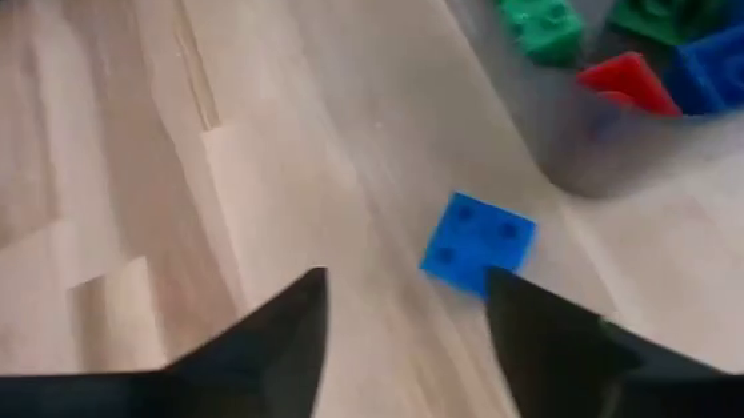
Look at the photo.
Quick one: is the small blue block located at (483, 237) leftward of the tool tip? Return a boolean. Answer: False
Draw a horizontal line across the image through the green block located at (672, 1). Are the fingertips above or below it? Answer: Below
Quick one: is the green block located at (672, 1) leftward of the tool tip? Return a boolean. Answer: False
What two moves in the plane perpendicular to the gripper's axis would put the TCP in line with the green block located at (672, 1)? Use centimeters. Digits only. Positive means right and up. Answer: (10.3, 7.3)
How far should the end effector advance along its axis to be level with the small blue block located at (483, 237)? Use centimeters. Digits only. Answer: 5.2
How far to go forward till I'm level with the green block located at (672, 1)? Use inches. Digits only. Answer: 3.3
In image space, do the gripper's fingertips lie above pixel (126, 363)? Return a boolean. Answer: True
